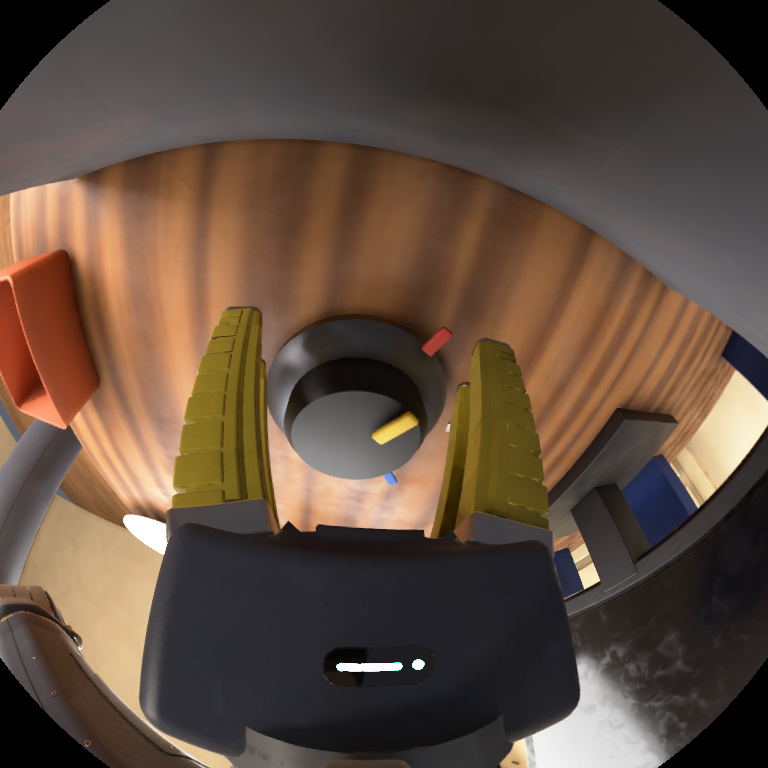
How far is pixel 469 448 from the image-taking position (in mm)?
94

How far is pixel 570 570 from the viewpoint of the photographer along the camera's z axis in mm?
494

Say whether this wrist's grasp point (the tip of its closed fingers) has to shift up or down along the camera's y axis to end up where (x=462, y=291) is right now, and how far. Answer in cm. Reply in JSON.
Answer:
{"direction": "up", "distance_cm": 4.0}

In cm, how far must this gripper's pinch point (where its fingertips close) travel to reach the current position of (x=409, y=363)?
2.9

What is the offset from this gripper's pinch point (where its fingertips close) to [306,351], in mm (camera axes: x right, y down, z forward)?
(-34, -4, 8)

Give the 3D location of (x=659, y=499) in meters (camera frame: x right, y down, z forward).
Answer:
(0.464, 0.194, 0.288)

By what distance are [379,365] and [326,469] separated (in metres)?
0.076

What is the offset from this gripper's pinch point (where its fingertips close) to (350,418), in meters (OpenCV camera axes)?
(-0.009, 0.032, 0.001)

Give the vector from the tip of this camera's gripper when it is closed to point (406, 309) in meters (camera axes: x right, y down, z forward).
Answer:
(0.022, -0.030, 0.015)

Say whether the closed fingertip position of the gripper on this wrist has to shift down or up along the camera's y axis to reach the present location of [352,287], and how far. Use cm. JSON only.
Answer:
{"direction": "up", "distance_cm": 4.0}

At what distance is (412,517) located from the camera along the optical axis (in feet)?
1.018

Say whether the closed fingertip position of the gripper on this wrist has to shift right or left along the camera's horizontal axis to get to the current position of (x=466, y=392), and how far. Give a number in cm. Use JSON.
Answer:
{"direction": "right", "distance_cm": 5.4}

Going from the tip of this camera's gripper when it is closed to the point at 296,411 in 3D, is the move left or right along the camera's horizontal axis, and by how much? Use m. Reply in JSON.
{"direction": "left", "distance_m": 0.038}

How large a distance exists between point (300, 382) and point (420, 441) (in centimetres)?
7.9

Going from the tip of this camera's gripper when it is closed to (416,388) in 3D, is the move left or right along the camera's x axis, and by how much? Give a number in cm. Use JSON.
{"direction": "right", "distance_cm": 2.8}

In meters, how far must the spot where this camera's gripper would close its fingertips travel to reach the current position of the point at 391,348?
0.018

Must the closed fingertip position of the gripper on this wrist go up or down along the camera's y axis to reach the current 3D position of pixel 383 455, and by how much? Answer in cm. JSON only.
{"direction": "down", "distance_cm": 5.6}

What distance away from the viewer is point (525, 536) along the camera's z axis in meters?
0.056

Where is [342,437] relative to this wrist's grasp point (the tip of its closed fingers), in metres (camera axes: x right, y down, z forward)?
(-0.014, 0.043, 0.008)
